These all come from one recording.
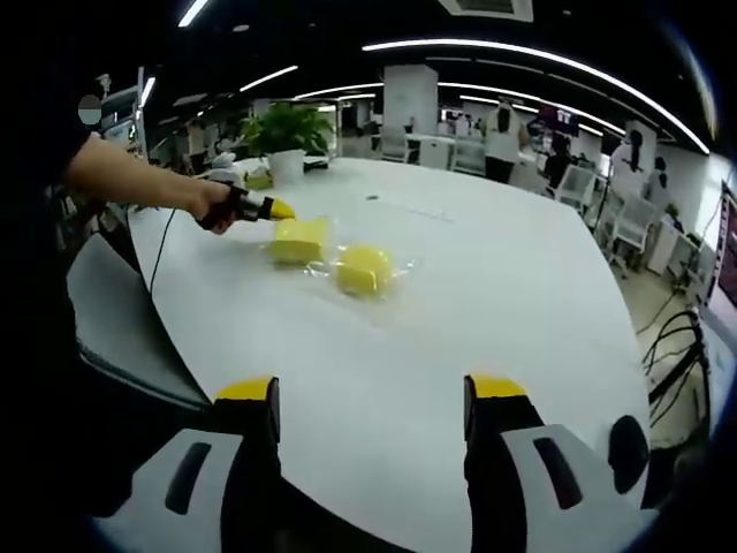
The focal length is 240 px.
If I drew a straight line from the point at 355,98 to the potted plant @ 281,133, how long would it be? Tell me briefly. About 197.7 inches, straight-line.
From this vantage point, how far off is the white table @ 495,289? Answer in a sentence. That's 13.4 inches.
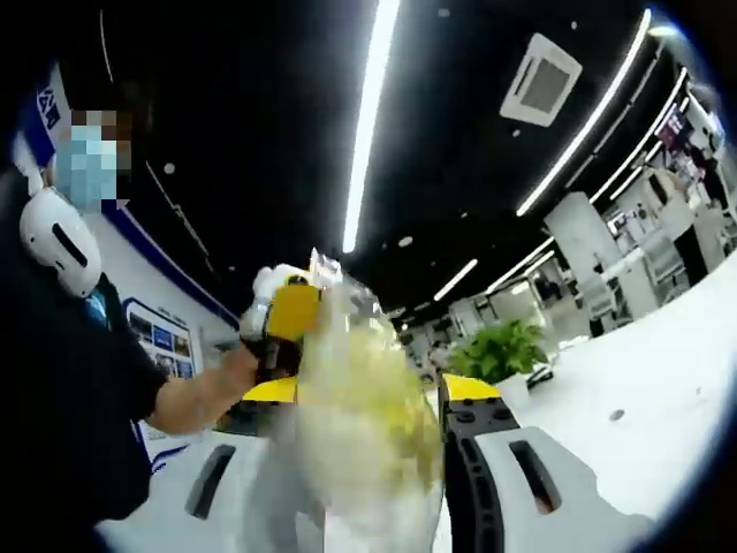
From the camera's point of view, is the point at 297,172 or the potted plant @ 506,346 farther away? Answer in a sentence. The point at 297,172 sits farther back.
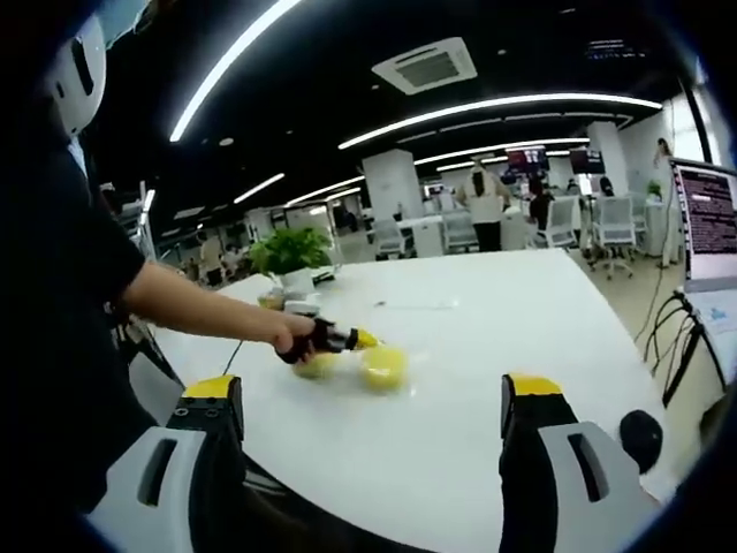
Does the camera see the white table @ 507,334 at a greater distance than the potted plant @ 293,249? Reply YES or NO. NO
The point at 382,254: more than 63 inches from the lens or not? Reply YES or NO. YES
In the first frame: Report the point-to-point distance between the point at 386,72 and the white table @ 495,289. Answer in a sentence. It's about 230.1 inches.
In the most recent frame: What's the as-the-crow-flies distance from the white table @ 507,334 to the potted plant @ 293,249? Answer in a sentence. They're about 33.1 inches apart.
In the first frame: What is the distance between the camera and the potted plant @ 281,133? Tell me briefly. Somewhere near 29.1 inches.
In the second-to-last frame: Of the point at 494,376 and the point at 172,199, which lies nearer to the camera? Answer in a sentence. The closer one is the point at 494,376.
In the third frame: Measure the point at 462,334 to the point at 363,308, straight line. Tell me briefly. About 14.5 inches, straight-line.
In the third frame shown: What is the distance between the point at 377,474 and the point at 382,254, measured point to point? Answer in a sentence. That's roughly 146.4 inches.
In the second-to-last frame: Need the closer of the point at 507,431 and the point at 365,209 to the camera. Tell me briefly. Should be the point at 507,431.
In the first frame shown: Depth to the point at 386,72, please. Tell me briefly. Roughly 159.9 inches from the viewpoint.
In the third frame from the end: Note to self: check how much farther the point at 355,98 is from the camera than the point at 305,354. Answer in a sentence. The point at 355,98 is 164.7 inches farther back.
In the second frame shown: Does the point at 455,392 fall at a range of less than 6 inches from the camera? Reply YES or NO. YES
